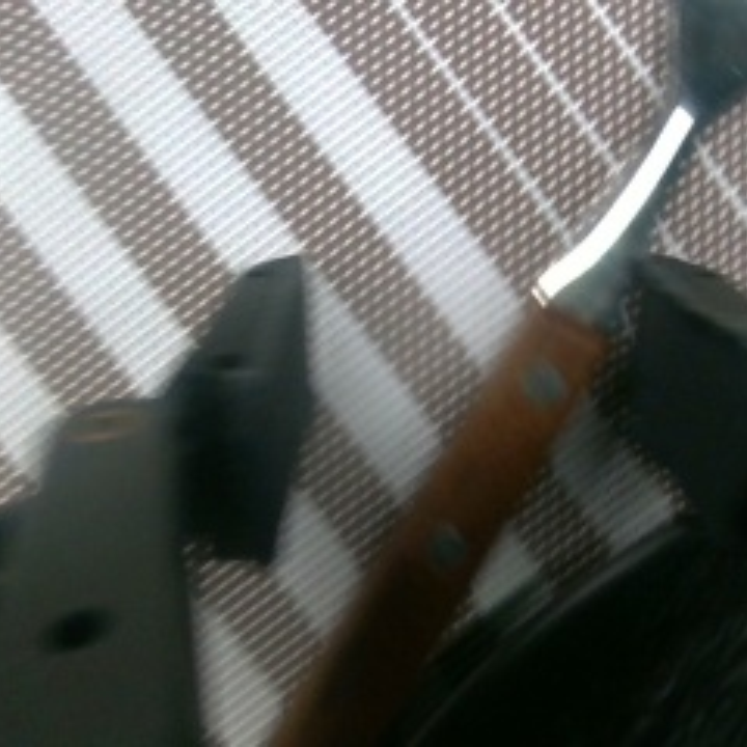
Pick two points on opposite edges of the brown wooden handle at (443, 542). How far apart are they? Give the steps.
Actual size ≈ 1.3 cm
Edges: (403, 519), (481, 565)
Size in pixels = √((481 - 403)² + (565 - 519)²) = 91 px
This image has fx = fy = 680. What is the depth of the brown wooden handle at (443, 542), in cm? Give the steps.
Depth = focal length · actual size / size in pixels = 680 · 1.3 / 91 = 9.7 cm
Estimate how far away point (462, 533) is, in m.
0.10
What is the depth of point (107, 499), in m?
0.06
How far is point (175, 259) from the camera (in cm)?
10.6
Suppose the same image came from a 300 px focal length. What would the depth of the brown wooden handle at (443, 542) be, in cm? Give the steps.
Depth = focal length · actual size / size in pixels = 300 · 1.3 / 91 = 4.3 cm
